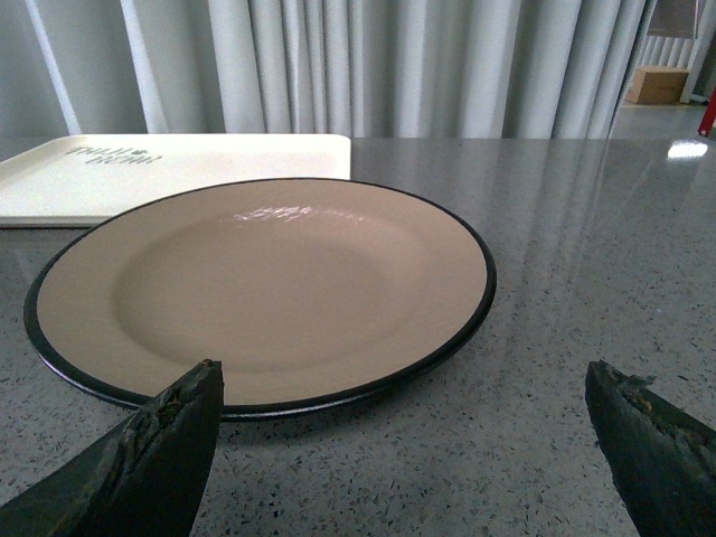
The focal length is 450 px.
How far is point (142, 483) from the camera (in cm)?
7.0
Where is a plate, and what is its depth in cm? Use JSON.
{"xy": [269, 280], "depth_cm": 27.6}
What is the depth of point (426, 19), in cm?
57.2
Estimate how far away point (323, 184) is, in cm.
32.4
